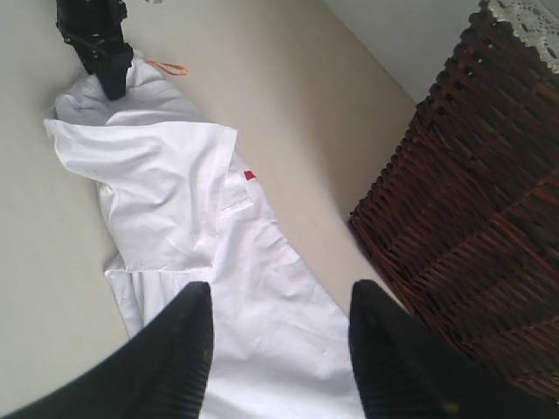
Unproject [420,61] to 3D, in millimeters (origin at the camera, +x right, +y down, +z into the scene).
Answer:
(214, -197, 650)

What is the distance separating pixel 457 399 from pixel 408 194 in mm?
374

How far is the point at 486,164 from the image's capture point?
33.2cm

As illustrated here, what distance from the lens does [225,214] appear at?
1.642ft

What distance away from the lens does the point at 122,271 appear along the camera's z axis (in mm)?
445

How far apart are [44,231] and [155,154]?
139 millimetres

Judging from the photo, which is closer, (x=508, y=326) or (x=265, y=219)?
(x=508, y=326)

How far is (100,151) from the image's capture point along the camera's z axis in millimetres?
469

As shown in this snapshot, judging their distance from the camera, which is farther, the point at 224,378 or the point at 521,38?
the point at 224,378

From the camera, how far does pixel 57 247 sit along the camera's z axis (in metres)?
0.451

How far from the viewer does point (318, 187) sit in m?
0.562

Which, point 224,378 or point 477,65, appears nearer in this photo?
point 477,65

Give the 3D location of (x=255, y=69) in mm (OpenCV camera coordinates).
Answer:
(-34, -185, 646)

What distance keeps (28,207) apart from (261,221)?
9.92 inches

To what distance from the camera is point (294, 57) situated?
0.678m

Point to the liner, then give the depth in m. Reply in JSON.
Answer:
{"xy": [523, 22], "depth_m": 0.276}

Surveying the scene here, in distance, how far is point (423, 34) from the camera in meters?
0.629

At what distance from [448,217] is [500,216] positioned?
0.052m
